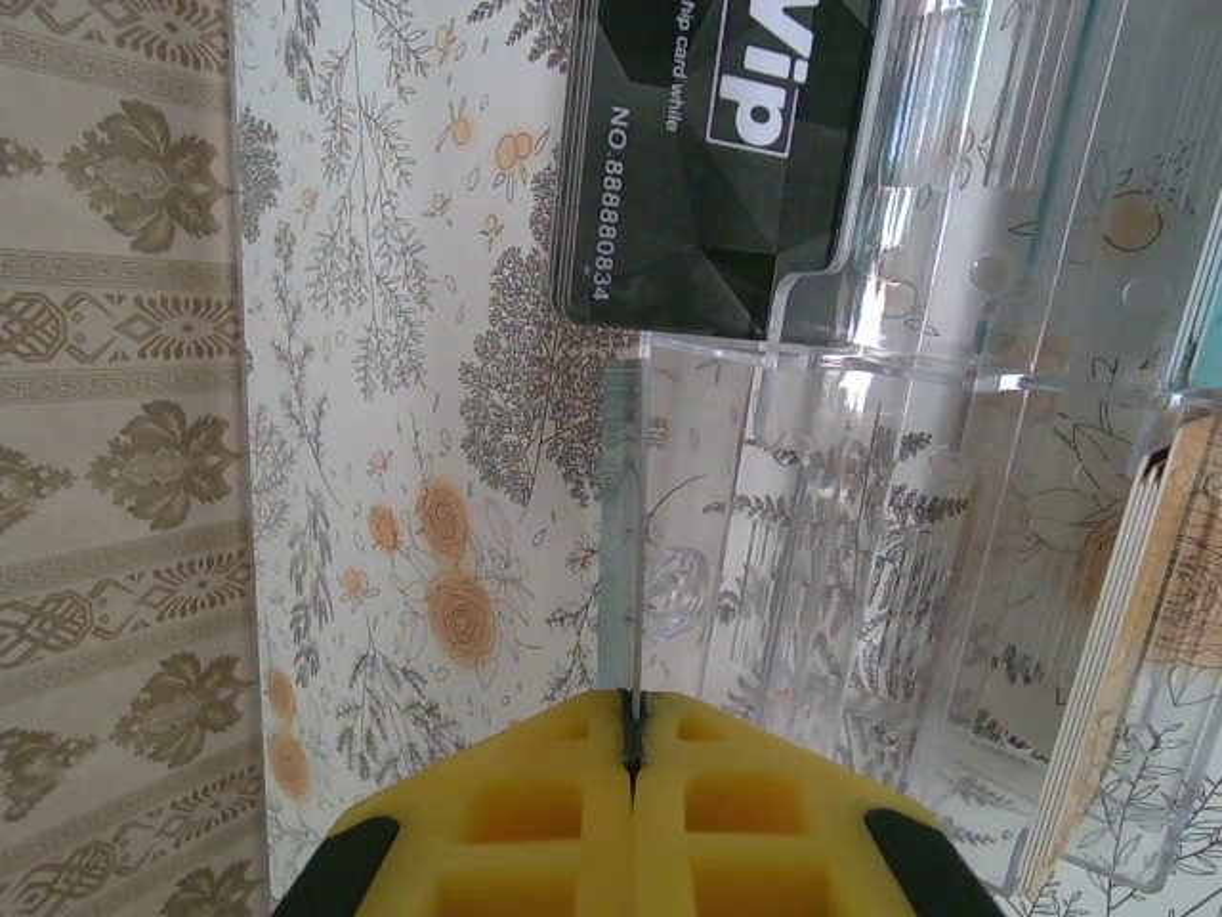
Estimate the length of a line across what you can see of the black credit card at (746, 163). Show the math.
Physical size: about 4.7 cm
Edges: (562, 147), (863, 174)
Size in the image = sqrt((863 - 562)^2 + (174 - 147)^2) = 302 px
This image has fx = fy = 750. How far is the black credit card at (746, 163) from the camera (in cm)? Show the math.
Distance = focal length * physical size / size in the image = 750 * 4.7 / 302 = 11.7 cm
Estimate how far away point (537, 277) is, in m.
0.256
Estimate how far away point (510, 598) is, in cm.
28.6
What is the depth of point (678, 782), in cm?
6.9
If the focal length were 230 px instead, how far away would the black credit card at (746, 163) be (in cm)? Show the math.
Distance = focal length * physical size / size in the image = 230 * 4.7 / 302 = 3.6 cm
